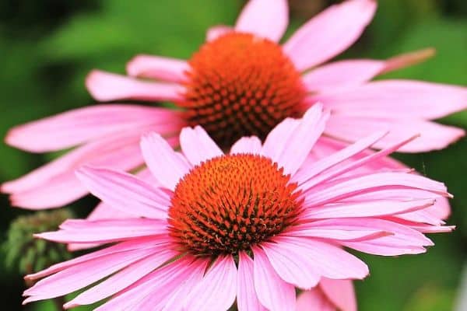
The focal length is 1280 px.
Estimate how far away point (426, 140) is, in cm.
30.3
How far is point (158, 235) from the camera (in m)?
0.27
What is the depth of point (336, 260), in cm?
23.2
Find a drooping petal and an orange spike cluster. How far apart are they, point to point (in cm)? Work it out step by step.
Drooping petal: at (89, 126), depth ≈ 34.4 cm
Orange spike cluster: at (231, 205), depth ≈ 25.9 cm
Gap in the image plane ≈ 4.2 cm
Depth gap = 34.4 − 25.9 = 8.5 cm
Straight-line distance = √(gap in the image plane² + depth gap²) = √(4.2² + 8.5²) = 9.5 cm
